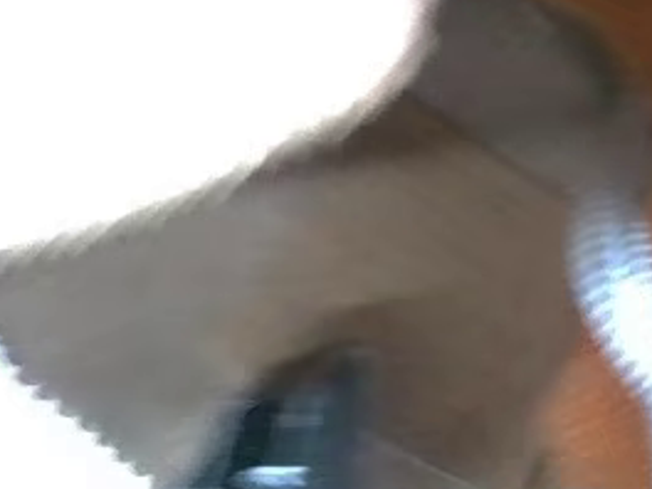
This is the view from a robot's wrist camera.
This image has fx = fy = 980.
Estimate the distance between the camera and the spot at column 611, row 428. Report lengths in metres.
roughly 0.092 meters
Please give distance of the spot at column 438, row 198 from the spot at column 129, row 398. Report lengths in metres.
roughly 0.038 meters
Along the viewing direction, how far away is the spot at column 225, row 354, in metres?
roughly 0.102 meters
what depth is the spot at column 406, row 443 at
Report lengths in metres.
roughly 0.101 meters
